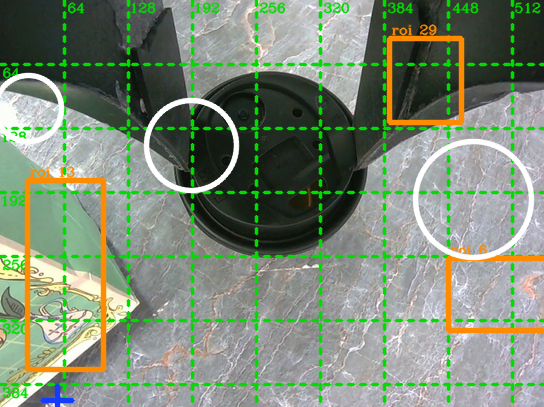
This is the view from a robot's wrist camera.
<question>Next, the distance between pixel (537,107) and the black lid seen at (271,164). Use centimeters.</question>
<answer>Roughly 25.5 cm.</answer>
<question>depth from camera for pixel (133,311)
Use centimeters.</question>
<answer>That's 22.4 cm.</answer>
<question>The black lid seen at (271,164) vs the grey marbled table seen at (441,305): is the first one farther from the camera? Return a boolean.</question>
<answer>false</answer>
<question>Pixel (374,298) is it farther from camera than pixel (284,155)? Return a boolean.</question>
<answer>true</answer>
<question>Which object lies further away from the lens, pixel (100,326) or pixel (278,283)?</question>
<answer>Pixel (278,283), I'd say.</answer>
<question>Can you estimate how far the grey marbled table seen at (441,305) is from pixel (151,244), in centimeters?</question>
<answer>~20.8 cm</answer>
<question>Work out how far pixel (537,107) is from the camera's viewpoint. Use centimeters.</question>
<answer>Looks like 26.6 cm.</answer>
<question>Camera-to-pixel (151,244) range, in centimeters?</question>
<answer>The depth is 23.4 cm.</answer>
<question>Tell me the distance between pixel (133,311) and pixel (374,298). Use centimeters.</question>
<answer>~16.5 cm</answer>
